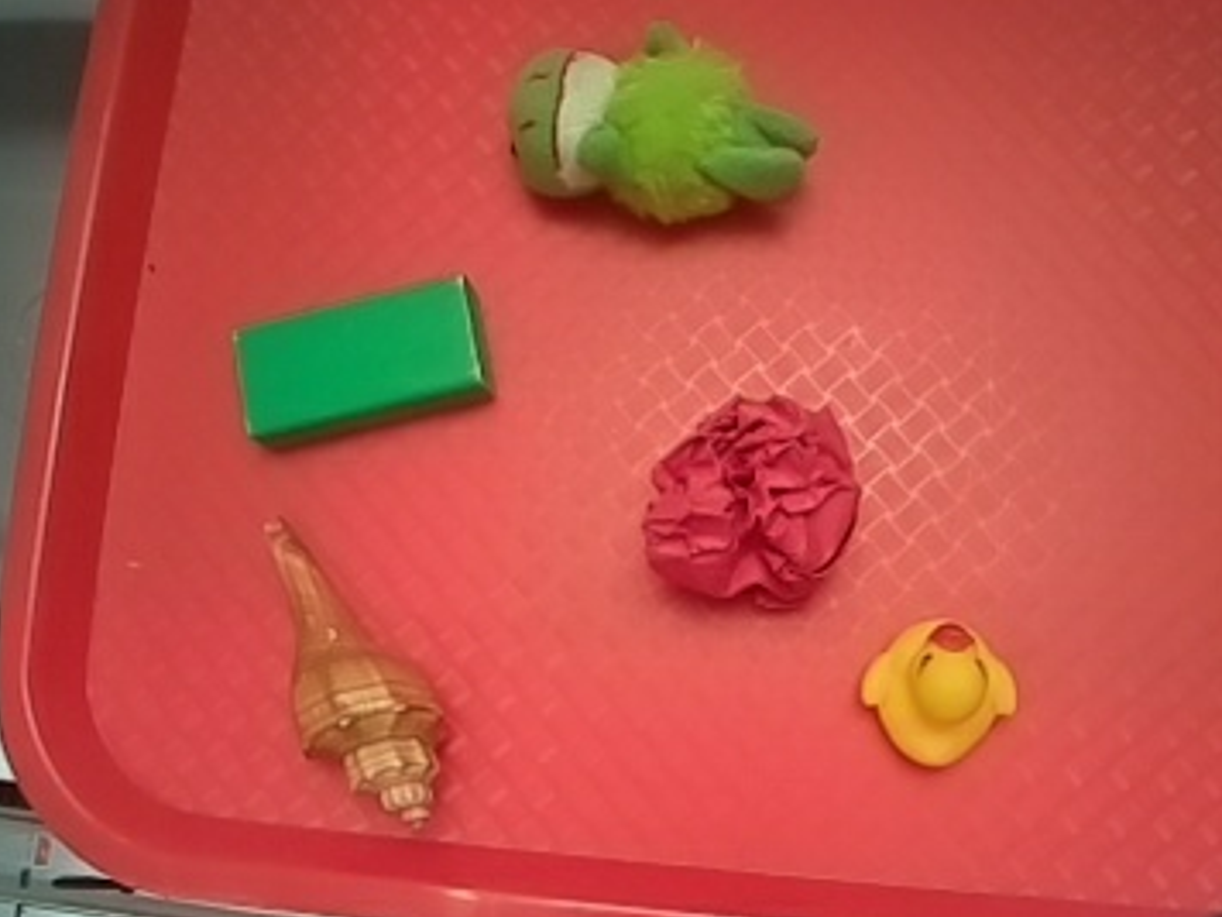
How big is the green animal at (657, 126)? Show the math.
True span ~ 6.3 cm
Edge pixels: (515, 160), (755, 103)
Apparent span = sqrt((755 - 515)**2 + (160 - 103)**2) = 247 px
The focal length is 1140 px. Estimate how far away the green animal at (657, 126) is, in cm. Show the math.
Distance = focal length * true span / apparent span = 1140 * 6.3 / 247 = 29.1 cm
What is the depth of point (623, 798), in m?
0.288
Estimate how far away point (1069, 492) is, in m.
0.293
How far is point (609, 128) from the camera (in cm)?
27.9
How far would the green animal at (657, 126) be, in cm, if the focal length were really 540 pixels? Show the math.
Distance = focal length * true span / apparent span = 540 * 6.3 / 247 = 13.8 cm
